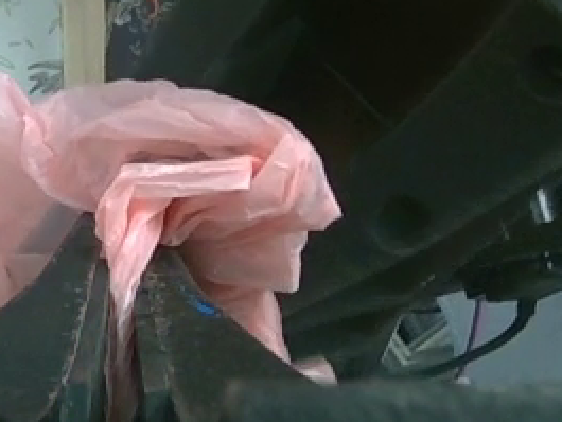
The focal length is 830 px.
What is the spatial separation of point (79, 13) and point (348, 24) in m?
0.295

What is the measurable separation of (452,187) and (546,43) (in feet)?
0.086

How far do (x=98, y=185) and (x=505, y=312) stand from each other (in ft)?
1.570

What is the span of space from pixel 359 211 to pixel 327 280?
14 millimetres

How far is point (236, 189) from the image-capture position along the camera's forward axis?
12.5 cm

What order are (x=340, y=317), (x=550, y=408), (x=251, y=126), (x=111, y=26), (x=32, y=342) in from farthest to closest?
(x=111, y=26)
(x=340, y=317)
(x=251, y=126)
(x=32, y=342)
(x=550, y=408)

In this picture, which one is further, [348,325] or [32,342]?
[348,325]

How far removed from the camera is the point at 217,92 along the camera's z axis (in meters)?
0.154

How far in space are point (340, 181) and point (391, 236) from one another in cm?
1.2

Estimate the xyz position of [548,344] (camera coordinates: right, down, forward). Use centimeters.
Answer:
(20.6, 10.3, 71.2)

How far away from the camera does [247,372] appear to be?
8.4 cm

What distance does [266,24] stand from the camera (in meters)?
0.150

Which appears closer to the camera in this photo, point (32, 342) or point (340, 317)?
point (32, 342)

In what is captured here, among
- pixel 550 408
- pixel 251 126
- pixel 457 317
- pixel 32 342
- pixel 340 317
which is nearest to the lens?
pixel 550 408

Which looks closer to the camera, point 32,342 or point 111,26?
point 32,342

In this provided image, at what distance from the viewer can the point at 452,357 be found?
53.7 cm

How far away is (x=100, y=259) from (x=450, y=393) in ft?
0.294

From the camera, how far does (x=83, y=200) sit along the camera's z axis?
0.475 feet

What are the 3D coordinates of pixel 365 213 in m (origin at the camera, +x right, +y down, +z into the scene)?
(0.014, 0.000, 0.143)

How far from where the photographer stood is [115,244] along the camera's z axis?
118 millimetres

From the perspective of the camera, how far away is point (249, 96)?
6.75 inches

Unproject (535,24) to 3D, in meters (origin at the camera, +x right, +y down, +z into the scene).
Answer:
(0.035, -0.026, 0.121)

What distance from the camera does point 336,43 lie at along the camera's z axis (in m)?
0.163
